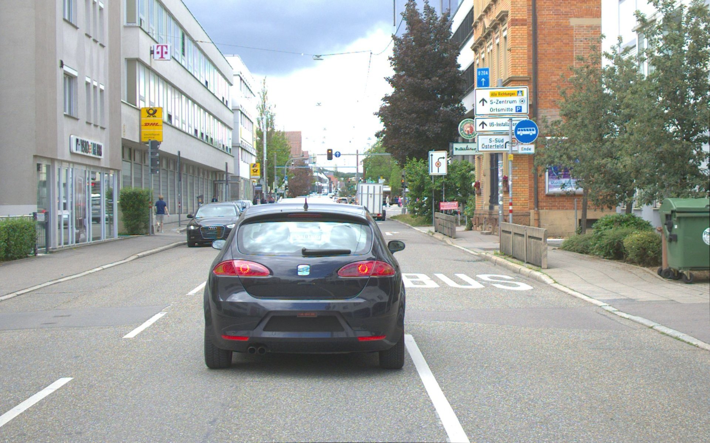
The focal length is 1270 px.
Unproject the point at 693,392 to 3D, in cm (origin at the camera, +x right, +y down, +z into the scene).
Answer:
(273, 140, 1016)

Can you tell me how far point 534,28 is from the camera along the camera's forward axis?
4138 centimetres

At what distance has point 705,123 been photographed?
22.8 metres

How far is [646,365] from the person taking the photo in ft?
38.2

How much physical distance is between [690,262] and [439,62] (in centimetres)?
4917

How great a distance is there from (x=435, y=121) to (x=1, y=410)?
61.7 meters

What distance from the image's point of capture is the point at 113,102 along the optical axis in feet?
141

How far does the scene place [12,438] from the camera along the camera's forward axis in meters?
8.05

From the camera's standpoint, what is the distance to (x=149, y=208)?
4876 centimetres

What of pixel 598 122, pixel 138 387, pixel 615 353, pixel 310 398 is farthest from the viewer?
pixel 598 122

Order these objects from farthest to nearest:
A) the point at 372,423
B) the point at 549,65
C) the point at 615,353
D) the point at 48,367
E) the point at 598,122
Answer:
the point at 549,65 > the point at 598,122 > the point at 615,353 > the point at 48,367 > the point at 372,423

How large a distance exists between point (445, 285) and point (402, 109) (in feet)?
168

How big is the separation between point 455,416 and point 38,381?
12.7 feet

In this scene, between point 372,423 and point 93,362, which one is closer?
point 372,423

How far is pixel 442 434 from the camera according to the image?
8.12 m

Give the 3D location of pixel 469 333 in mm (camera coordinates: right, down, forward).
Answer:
(1306, 1301, 14223)

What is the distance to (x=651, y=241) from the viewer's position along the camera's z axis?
967 inches

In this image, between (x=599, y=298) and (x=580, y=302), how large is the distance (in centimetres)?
53

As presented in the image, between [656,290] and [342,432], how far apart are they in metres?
13.0

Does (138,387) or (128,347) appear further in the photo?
(128,347)

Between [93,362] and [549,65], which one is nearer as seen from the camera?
[93,362]

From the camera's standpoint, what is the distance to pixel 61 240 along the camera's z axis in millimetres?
35588

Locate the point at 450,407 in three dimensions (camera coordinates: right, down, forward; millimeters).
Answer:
(709, 1372, 9191)
